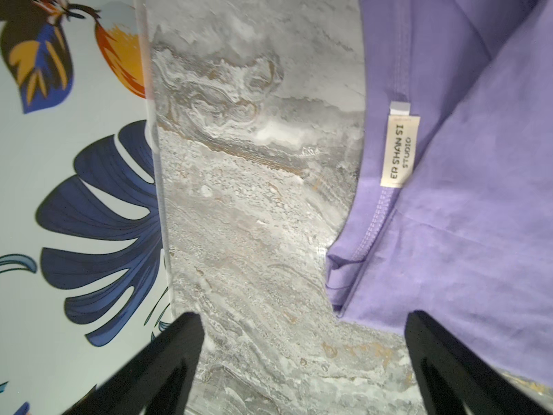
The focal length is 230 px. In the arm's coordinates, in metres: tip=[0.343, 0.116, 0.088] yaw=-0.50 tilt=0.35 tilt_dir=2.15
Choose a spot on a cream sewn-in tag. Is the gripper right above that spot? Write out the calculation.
Cream sewn-in tag: at (402, 124)
Where the gripper would land: (339, 235)
Error right in the picture ≈ 0.035 m
Error up in the picture ≈ 0.073 m
Picture right, in the arm's axes = (cos(yaw), sin(yaw)) = (cos(-0.50), sin(-0.50)) = (0.878, -0.479)
Picture up, in the arm's axes = (-sin(yaw), cos(yaw)) = (0.479, 0.878)
Move = error right × picture right + error up × picture up = 0.035 × (0.878, -0.479) + 0.073 × (0.479, 0.878) = (0.066, 0.047) m
Goal = tip + move = (0.343, 0.116) + (0.066, 0.047) = (0.409, 0.163) m
Distance to move = √(0.066² + 0.047²) = 0.081 m
Lined up (within 0.02 m)? 0.081 ≥ 0.02, so no
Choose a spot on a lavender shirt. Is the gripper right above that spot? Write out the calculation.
Lavender shirt: at (503, 242)
Where the gripper would land: (339, 235)
Error right in the picture ≈ 0.098 m
Error up in the picture ≈ 0.010 m, after correcting for the viewing angle (in raw pixels, the point is below the landing spot)
Picture right, in the arm's axes = (cos(yaw), sin(yaw)) = (cos(-0.50), sin(-0.50)) = (0.878, -0.479)
Picture up, in the arm's axes = (-sin(yaw), cos(yaw)) = (0.479, 0.878)
Move = error right × picture right + error up × picture up = 0.098 × (0.878, -0.479) + 0.010 × (0.479, 0.878) = (0.091, -0.038) m
Goal = tip + move = (0.343, 0.116) + (0.091, -0.038) = (0.434, 0.078) m
Distance to move = √(0.091² + (-0.038)²) = 0.099 m
Lined up (within 0.02 m)? 0.099 ≥ 0.02, so no
